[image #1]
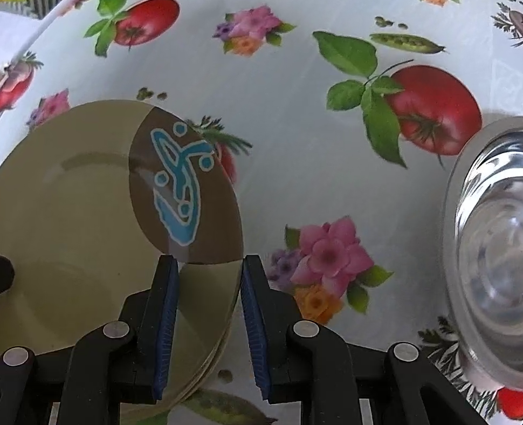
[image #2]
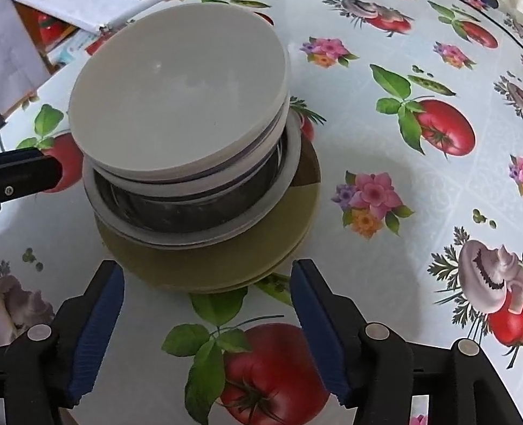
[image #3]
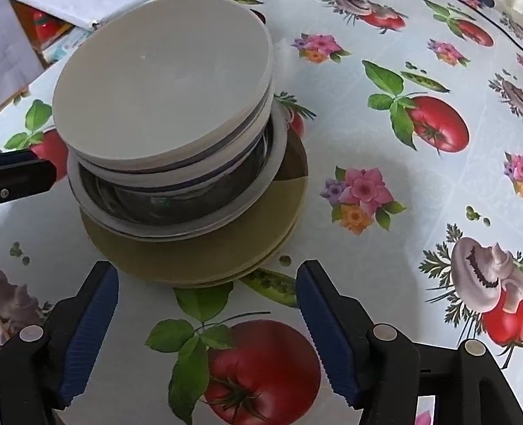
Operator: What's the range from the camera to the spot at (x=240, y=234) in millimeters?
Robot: 185
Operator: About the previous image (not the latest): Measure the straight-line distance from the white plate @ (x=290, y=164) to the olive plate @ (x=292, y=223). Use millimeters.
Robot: 39
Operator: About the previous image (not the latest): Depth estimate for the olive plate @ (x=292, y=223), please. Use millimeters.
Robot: 193
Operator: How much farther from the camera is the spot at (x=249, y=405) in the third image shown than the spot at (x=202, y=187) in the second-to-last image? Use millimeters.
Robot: 29
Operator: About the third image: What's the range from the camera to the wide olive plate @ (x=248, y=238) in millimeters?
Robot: 184
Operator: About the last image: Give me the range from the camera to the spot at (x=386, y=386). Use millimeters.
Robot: 63
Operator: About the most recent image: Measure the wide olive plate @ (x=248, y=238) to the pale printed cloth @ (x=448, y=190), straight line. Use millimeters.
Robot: 166
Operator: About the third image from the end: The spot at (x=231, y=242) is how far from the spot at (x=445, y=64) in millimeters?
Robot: 190
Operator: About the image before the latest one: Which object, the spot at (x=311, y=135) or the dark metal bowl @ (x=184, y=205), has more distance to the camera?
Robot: spot at (x=311, y=135)
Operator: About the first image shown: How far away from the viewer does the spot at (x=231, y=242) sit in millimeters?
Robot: 123
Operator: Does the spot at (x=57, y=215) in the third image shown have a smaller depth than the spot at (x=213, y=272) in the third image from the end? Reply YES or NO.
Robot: NO
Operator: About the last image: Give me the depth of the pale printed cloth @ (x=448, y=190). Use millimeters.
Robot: 232
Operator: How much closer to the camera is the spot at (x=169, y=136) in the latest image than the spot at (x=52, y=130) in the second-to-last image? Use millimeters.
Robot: 145
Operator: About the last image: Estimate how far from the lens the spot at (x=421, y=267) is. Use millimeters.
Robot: 205
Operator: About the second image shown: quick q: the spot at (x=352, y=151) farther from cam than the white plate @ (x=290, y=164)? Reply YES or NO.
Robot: YES
